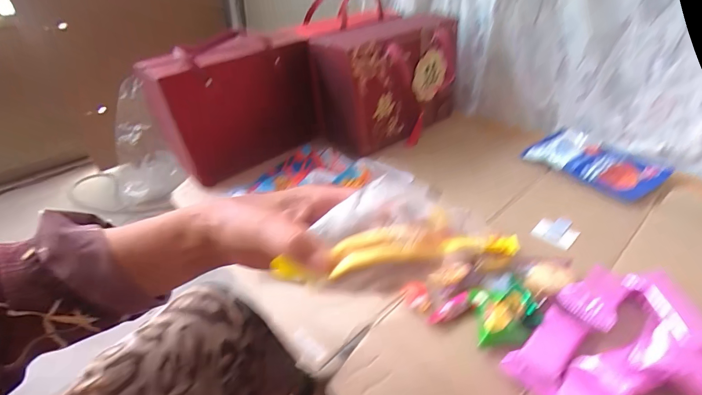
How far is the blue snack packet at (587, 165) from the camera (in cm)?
55.4
